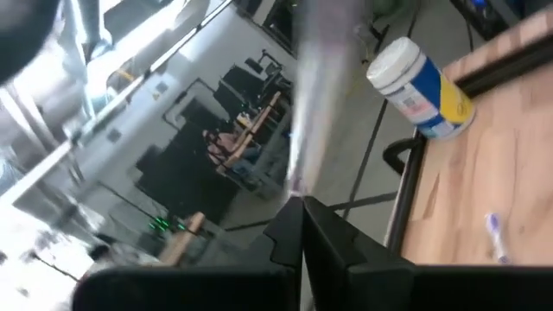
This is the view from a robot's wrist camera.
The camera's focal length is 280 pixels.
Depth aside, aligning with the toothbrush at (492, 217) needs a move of 0.298 m to the right and 0.160 m down.
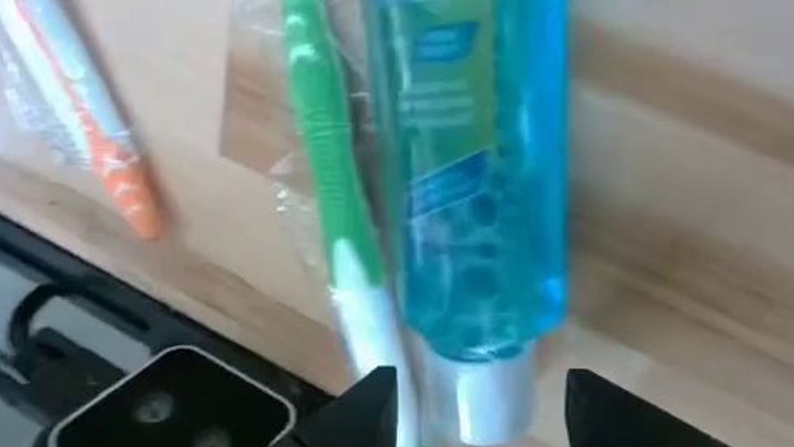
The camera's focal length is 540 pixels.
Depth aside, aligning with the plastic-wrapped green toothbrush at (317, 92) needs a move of 0.033 m to the left and 0.056 m up.
